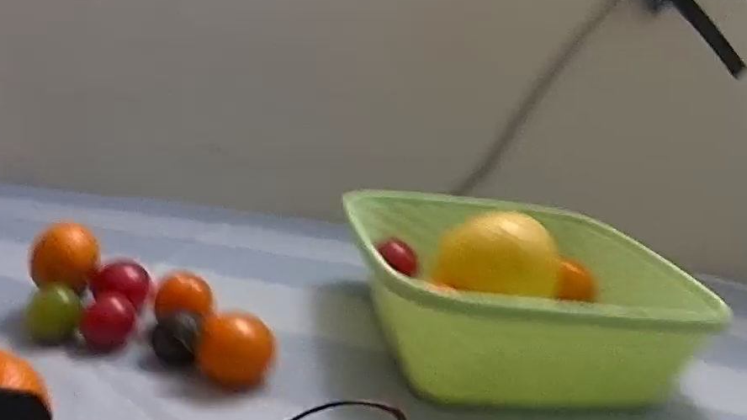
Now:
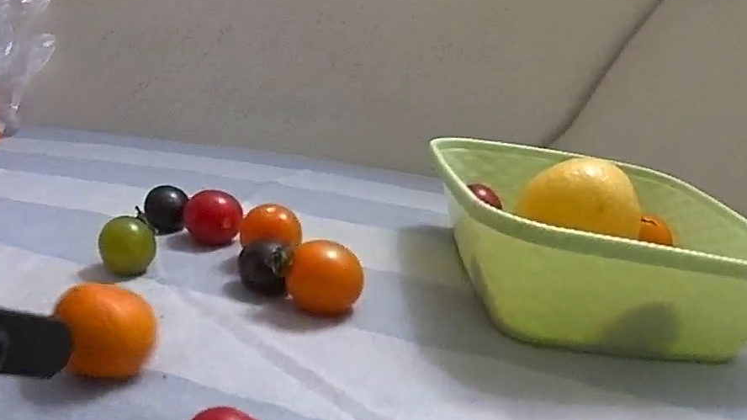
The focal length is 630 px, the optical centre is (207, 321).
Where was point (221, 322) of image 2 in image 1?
[135, 400]
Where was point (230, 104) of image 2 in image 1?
[147, 156]
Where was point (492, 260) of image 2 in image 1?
[406, 329]
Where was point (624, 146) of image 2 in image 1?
[545, 189]
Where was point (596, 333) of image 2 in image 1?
[514, 392]
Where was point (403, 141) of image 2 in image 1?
[320, 189]
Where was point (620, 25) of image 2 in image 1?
[540, 65]
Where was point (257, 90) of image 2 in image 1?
[174, 141]
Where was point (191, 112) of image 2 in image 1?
[108, 164]
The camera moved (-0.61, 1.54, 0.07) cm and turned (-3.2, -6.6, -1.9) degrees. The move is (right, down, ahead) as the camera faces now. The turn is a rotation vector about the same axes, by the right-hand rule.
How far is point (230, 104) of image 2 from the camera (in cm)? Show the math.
Same point in image 1: (147, 156)
Lens distortion: too large to triangulate
Depth by eye ≈ 55.3 cm
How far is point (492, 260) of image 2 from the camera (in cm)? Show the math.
Same point in image 1: (406, 329)
Lens distortion: too large to triangulate
Depth by eye ≈ 21.9 cm
